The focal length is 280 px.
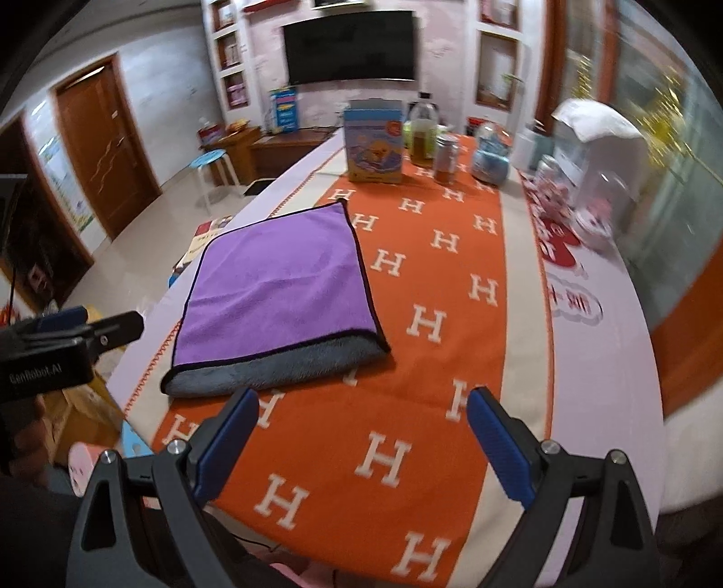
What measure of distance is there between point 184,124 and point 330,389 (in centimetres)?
401.6

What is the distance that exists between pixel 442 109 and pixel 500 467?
2.359 meters

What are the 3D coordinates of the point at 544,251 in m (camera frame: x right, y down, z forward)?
(0.340, -0.113, 0.429)

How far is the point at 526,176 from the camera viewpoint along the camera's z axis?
627 mm

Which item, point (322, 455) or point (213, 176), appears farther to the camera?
point (213, 176)

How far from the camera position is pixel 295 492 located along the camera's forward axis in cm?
22.8

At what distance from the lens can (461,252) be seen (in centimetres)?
42.5

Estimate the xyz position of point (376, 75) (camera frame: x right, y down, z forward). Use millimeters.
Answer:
(107, -1828, 1566)

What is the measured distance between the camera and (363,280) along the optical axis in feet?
1.283

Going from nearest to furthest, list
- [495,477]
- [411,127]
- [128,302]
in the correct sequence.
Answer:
[495,477], [411,127], [128,302]

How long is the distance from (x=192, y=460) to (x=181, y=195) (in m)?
3.259

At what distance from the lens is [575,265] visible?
0.408 meters

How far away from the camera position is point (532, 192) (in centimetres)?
57.0

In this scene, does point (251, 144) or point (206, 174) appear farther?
point (206, 174)

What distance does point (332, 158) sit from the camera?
0.692m

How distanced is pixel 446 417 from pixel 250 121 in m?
2.924

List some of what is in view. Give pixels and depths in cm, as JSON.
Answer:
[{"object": "jar", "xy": [445, 158], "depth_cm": 52.2}, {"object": "bottle", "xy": [423, 136], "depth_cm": 56.6}]

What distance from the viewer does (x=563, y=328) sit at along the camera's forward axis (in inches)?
12.89
